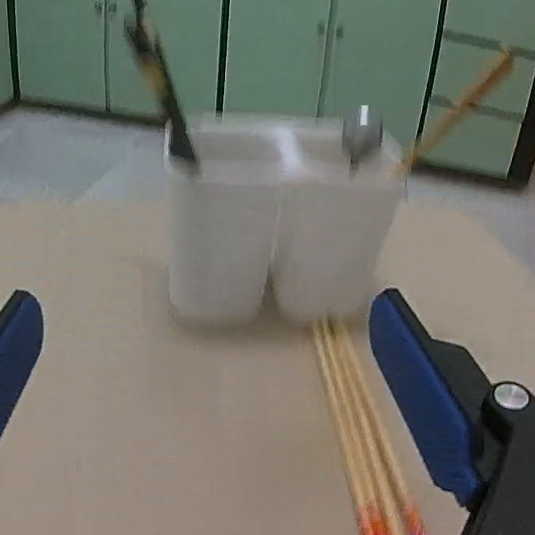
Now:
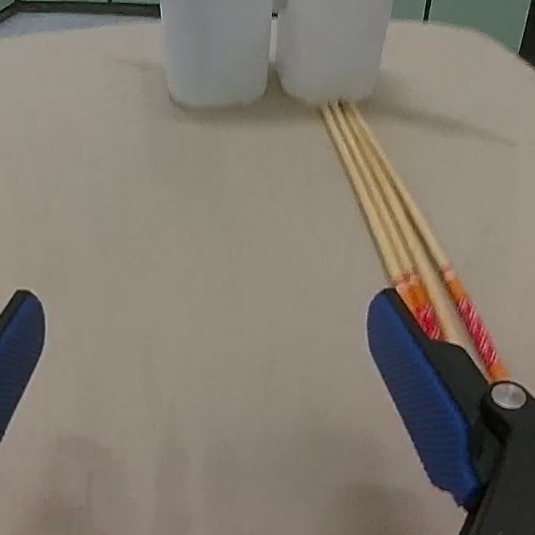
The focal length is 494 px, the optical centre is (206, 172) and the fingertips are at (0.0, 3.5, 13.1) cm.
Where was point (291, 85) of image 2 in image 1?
[284, 301]
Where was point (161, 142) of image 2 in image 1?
[159, 357]
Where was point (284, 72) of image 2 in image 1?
[279, 288]
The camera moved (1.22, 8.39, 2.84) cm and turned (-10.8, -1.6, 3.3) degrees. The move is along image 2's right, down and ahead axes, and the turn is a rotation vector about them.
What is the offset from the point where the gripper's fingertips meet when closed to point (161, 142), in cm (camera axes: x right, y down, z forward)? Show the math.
Same point in image 1: (159, 357)
Lens distortion: too large to triangulate
Depth: about 29.0 cm
Right of the camera = (x - centre x) * depth / focal length = (161 - 206) * 29.0 / 494 = -2.6 cm
Down from the camera = (y - centre y) * depth / focal length = (142 - 172) * 29.0 / 494 = -1.8 cm
Offset = (right, down, depth) - fingertips = (-2.6, -1.8, 29.0) - (0.0, 3.5, 13.1) = (-2.6, -5.3, 15.9) cm
Is that point where the fingertips would close? no
